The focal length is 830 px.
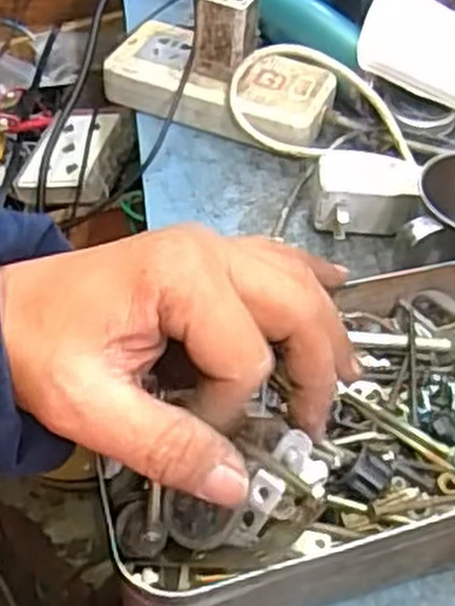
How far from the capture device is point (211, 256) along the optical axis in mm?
303

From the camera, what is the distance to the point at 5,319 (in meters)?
0.305

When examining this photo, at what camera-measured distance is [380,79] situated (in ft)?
1.764

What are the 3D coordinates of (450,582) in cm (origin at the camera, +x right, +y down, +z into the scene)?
(9.5, 11.7, 36.2)

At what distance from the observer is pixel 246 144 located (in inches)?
21.74

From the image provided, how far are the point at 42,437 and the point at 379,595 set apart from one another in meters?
0.154

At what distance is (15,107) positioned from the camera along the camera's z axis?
77.8cm

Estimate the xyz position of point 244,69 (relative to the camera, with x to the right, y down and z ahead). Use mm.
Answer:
(12, -154, 535)

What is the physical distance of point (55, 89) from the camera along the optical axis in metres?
0.832

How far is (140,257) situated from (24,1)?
73.5 centimetres

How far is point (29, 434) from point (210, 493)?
73mm

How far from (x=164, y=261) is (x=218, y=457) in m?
0.069

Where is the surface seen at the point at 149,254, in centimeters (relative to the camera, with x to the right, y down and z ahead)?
(-2.7, -1.8, 29.8)

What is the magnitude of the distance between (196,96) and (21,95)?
29.9 cm

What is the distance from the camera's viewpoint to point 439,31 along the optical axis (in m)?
0.546

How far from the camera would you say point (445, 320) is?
413 mm

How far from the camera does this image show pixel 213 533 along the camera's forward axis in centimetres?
32.3
